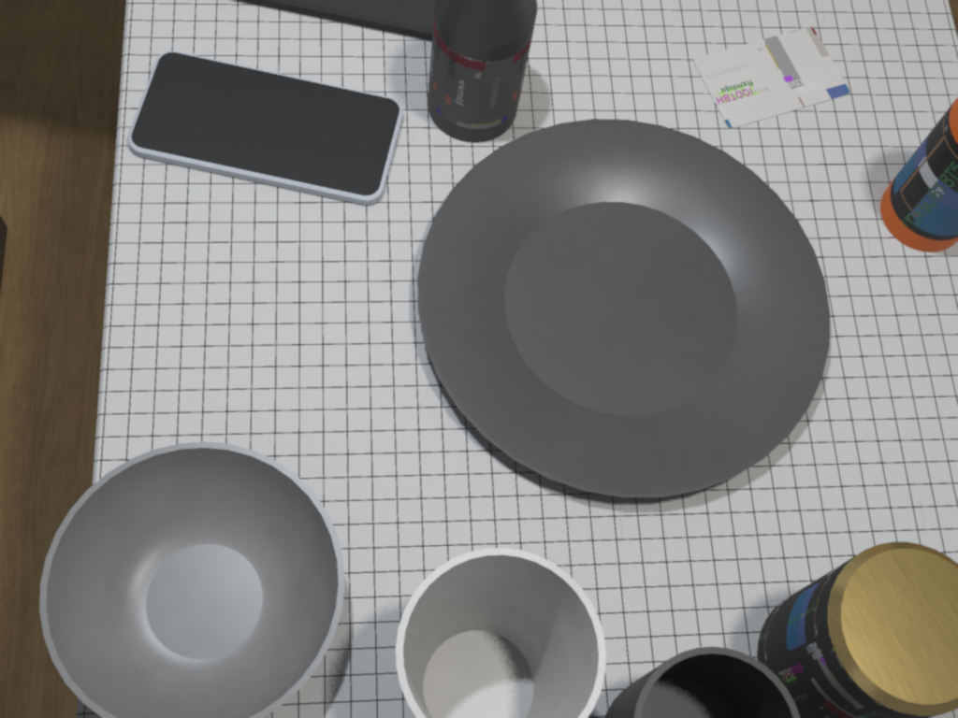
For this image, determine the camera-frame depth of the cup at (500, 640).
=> Approximately 59.9 cm
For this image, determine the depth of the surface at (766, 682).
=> Approximately 53.2 cm
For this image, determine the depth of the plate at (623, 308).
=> Approximately 67.6 cm
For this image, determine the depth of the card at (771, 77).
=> Approximately 75.0 cm
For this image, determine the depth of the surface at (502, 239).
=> Approximately 68.2 cm
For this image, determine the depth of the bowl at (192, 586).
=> Approximately 59.6 cm
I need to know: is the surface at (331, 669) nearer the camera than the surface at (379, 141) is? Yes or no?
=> Yes
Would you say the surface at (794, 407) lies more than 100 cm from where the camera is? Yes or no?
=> No
